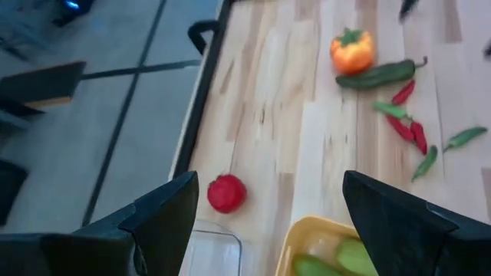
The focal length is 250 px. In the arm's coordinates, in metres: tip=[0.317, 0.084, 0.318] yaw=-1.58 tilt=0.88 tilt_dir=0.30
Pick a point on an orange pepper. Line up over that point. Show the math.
Orange pepper: at (352, 49)
Spot straight below the gripper: (326, 243)
Error right in the picture ≈ 0.091 m
Error up in the picture ≈ 0.306 m
Picture right, in the arm's axes = (cos(yaw), sin(yaw)) = (cos(-1.58), sin(-1.58)) = (-0.009, -1.000)
Picture up, in the arm's axes = (-sin(yaw), cos(yaw)) = (1.000, -0.009)
Move = error right × picture right + error up × picture up = 0.091 × (-0.009, -1.000) + 0.306 × (1.000, -0.009) = (0.305, -0.094) m
Target = tip + move = (0.317, 0.084) + (0.305, -0.094) = (0.622, -0.010) m
Length of the move = √(0.305² + (-0.094)²) = 0.319 m
Already lined up (within 0.02 m)? 0.319 ≥ 0.02, so no
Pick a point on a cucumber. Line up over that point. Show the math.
Cucumber: at (380, 73)
Spot straight below the gripper: (326, 243)
Error right in the picture ≈ 0.131 m
Error up in the picture ≈ 0.268 m
Picture right, in the arm's axes = (cos(yaw), sin(yaw)) = (cos(-1.58), sin(-1.58)) = (-0.009, -1.000)
Picture up, in the arm's axes = (-sin(yaw), cos(yaw)) = (1.000, -0.009)
Move = error right × picture right + error up × picture up = 0.131 × (-0.009, -1.000) + 0.268 × (1.000, -0.009) = (0.267, -0.133) m
Target = tip + move = (0.317, 0.084) + (0.267, -0.133) = (0.584, -0.049) m
Length of the move = √(0.267² + (-0.133)²) = 0.298 m
Already lined up (within 0.02 m)? 0.298 ≥ 0.02, so no
